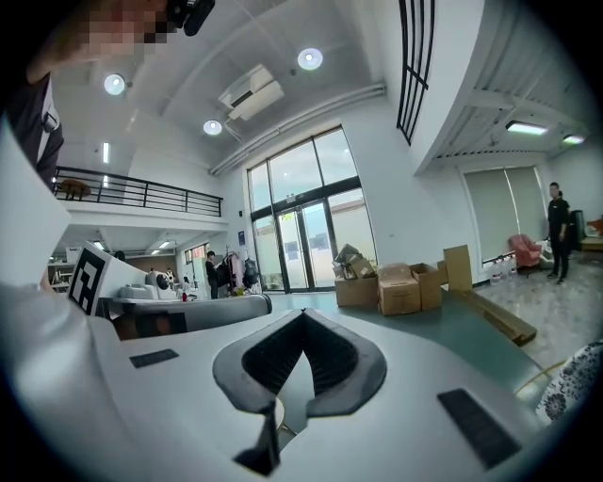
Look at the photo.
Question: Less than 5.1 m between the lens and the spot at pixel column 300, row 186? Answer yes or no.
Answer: yes

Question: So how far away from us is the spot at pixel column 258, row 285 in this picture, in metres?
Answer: About 4.003 m from the camera.

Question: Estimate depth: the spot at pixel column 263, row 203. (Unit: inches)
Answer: About 175.7 in.

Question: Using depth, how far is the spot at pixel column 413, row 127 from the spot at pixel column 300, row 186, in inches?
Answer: Just about 122.2 in.

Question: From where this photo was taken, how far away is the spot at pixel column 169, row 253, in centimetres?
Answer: Roughly 590.6 cm from the viewpoint.

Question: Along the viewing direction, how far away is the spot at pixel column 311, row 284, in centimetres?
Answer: Looks like 376.8 cm.

